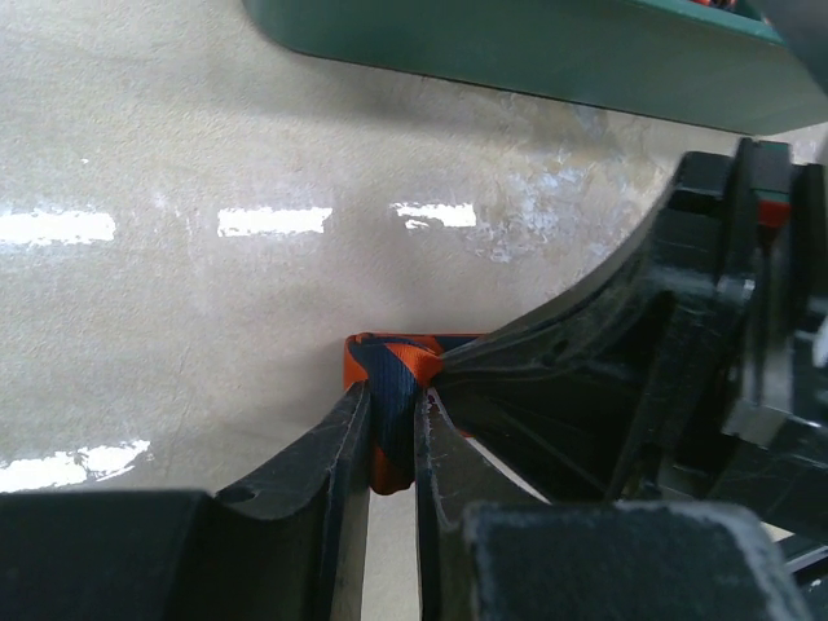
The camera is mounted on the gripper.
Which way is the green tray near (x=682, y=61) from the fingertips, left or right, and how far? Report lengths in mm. Best guess: 101 mm right.
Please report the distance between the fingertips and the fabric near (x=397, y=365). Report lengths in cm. My estimate: 2.3 cm.
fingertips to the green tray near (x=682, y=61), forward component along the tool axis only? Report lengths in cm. Looks like 10.3 cm.
